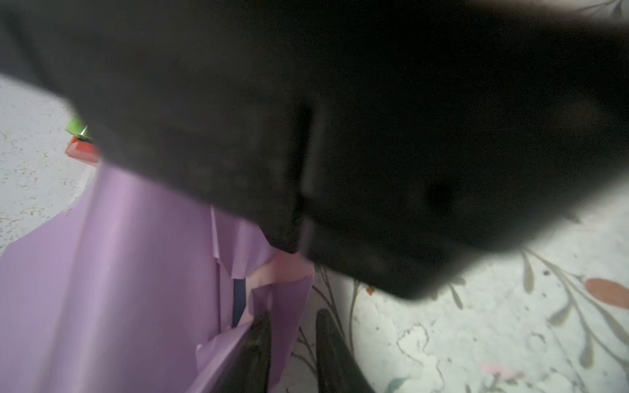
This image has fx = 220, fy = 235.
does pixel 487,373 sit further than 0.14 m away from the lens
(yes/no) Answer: no
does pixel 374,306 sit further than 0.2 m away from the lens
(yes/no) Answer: no
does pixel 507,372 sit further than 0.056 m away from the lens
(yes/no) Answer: yes
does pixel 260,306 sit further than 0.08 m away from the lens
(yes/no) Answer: yes
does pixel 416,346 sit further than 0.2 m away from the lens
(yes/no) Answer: no
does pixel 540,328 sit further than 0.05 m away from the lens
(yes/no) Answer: yes
